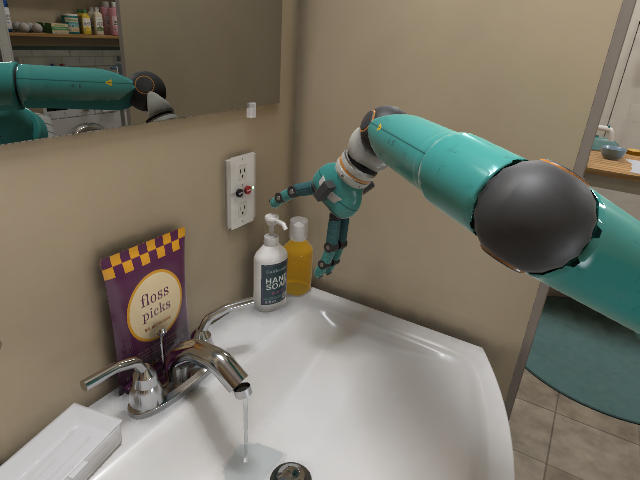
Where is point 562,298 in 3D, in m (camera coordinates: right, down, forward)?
(1.474, 0.356, 2.834)

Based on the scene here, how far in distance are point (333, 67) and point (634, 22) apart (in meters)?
3.87

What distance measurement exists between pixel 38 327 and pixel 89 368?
0.11 m

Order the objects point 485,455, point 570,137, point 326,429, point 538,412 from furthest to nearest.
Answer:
1. point 538,412
2. point 326,429
3. point 570,137
4. point 485,455

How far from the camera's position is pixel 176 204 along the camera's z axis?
0.68 metres

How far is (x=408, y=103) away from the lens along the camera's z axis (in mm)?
767

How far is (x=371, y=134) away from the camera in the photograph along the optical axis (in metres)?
0.60

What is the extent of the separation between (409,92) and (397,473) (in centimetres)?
57.4

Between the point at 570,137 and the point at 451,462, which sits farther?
the point at 570,137

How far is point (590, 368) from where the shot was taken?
2228mm

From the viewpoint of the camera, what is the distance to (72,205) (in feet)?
1.77

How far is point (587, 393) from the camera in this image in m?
2.06

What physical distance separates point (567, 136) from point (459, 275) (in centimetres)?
28.2

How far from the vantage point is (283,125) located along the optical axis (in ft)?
2.82

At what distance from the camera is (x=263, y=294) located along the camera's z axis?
85.4 centimetres

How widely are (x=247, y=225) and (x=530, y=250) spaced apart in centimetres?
56.9

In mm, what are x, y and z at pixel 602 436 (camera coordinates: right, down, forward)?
(1119, 779, 1848)

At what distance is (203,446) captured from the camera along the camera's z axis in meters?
0.65

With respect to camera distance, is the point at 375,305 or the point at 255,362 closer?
the point at 255,362

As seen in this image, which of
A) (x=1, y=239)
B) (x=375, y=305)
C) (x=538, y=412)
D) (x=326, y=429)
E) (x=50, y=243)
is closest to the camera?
(x=1, y=239)

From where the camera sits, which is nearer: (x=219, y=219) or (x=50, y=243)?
(x=50, y=243)

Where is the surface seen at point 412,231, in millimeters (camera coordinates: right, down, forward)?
(166, -15, 838)

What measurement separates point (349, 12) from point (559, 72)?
34.0 centimetres
